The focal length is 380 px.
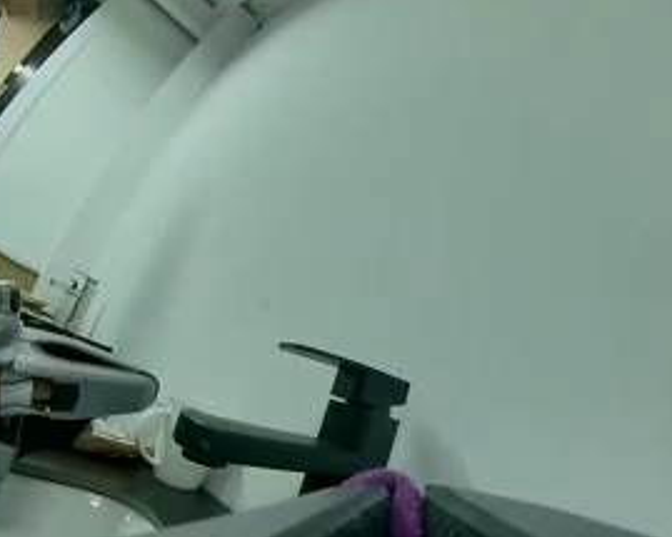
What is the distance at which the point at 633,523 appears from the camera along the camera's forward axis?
0.15 metres

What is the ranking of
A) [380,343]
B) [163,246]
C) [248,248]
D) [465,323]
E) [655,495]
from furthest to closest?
[163,246] → [248,248] → [380,343] → [465,323] → [655,495]

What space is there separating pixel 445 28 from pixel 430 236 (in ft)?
1.59

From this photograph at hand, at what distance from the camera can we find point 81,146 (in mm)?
1920

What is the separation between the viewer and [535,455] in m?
0.21

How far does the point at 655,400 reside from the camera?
0.17 metres

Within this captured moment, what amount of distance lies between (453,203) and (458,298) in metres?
0.12

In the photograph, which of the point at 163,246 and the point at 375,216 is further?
the point at 163,246

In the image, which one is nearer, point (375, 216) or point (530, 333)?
point (530, 333)

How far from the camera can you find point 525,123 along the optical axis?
0.37m

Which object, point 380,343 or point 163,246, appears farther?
point 163,246

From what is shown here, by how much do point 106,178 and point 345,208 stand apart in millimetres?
1861

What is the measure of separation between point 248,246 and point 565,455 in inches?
22.27

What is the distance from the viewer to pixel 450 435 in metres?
0.26

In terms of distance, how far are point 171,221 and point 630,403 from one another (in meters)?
1.16

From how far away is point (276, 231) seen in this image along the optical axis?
610 mm

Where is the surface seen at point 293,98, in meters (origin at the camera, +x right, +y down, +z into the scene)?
(-0.115, -0.426, 0.927)

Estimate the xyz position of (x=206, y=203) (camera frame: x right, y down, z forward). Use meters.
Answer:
(-0.324, -0.162, 0.941)

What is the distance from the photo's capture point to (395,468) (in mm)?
275

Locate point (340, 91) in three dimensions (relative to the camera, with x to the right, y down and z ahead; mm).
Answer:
(2, -366, 753)

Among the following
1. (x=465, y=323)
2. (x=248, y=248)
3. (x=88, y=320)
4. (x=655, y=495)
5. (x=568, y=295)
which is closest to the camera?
(x=655, y=495)

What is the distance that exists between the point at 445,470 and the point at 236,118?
1.23 meters

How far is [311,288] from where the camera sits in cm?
47.3
